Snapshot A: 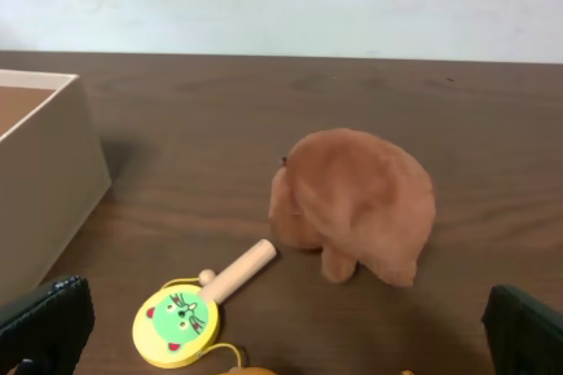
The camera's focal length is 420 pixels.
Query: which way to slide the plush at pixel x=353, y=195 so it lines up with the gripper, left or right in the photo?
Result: Left.
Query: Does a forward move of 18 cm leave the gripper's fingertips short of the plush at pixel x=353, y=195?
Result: Nope.
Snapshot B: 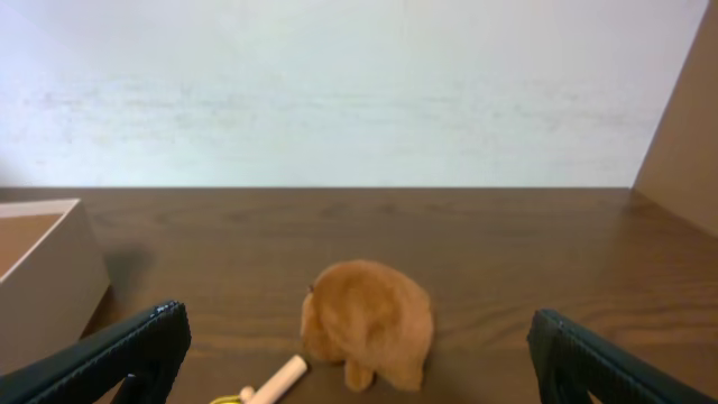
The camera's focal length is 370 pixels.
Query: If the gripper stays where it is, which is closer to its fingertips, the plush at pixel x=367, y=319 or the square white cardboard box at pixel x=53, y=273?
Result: The plush.
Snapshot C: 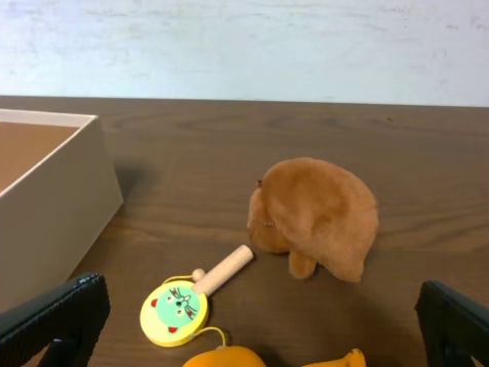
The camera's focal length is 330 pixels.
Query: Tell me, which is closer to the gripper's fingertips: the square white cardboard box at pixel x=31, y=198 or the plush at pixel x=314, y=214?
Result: The plush.
